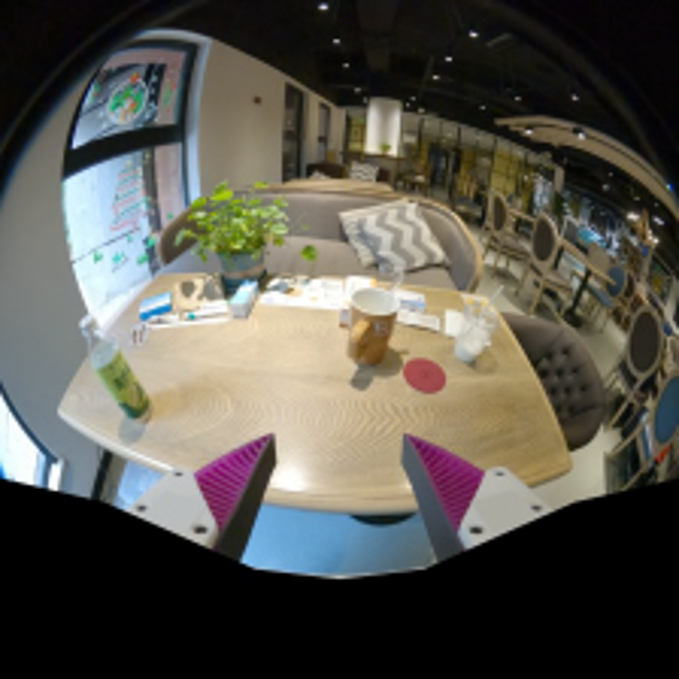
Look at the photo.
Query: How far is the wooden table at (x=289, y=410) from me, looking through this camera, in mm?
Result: about 424 millimeters
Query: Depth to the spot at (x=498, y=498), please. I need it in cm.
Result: about 7.1 centimeters
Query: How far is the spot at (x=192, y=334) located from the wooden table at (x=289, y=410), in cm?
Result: about 31.3 centimeters
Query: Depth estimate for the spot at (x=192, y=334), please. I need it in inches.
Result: about 21.5 inches
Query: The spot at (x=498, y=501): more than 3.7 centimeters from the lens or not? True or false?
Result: true
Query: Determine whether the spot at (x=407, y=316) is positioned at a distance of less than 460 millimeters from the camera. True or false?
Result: false
